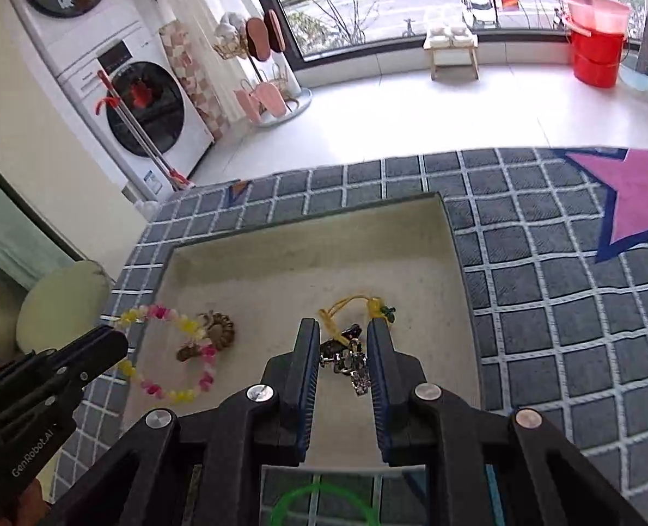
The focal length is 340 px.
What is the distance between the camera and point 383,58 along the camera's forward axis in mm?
1585

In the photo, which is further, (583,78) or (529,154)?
(583,78)

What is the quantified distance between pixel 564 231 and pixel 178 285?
0.391m

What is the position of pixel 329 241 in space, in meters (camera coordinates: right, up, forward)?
(0.005, 0.020, 0.304)

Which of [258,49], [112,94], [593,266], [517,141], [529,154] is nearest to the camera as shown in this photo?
[593,266]

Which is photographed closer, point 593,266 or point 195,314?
point 593,266

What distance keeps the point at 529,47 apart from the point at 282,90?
1.406 m

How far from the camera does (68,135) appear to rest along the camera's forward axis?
75.5cm

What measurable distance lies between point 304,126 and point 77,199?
1.121 metres

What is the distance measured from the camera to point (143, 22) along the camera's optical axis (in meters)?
1.165

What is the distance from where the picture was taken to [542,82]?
1.205 m

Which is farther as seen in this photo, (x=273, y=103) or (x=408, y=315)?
(x=273, y=103)

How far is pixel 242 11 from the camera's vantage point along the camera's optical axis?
4.529 ft

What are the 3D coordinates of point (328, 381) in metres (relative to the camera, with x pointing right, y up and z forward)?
(0.003, -0.087, 0.236)

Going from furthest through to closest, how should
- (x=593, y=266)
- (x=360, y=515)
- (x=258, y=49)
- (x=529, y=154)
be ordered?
(x=258, y=49) > (x=529, y=154) > (x=593, y=266) > (x=360, y=515)

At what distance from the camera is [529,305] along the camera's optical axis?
216 mm

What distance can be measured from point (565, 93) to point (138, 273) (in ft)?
5.724

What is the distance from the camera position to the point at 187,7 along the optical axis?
1300 millimetres

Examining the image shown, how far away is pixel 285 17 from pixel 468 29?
3.368 ft

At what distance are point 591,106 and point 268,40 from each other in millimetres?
1553

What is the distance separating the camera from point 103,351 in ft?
0.521

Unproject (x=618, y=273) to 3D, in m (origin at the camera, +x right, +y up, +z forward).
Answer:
(0.237, -0.012, 0.193)

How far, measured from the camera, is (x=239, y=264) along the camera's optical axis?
335 millimetres
